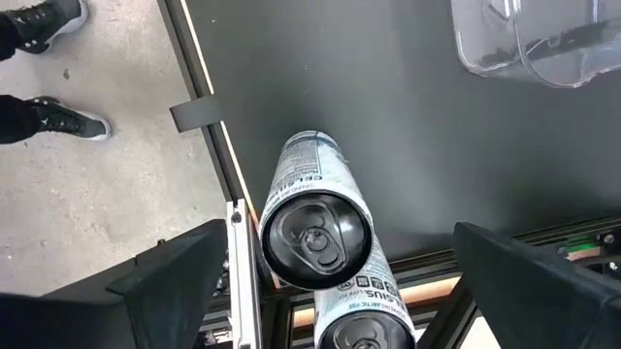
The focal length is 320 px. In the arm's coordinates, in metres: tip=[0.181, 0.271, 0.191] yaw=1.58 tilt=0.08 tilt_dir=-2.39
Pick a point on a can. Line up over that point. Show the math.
Can: at (315, 227)
Spot straight below the gripper: (337, 181)
Error right in the image ~ -0.010 m
Error up in the image ~ -0.022 m
Image right, in the arm's axes = (cos(yaw), sin(yaw)) = (cos(1.58), sin(1.58)) = (-0.009, 1.000)
Image up, in the arm's axes = (-sin(yaw), cos(yaw)) = (-1.000, -0.009)
Move = error right * image right + error up * image up = -0.010 * (-0.009, 1.000) + (-0.022) * (-1.000, -0.009) = (0.022, -0.010) m
Target = tip + move = (0.181, 0.271) + (0.022, -0.010) = (0.203, 0.261) m
Distance to move = sqrt(0.022**2 + (-0.010)**2) = 0.024 m
Lined up to begin with (within 0.02 m)? 0.024 >= 0.02, so no
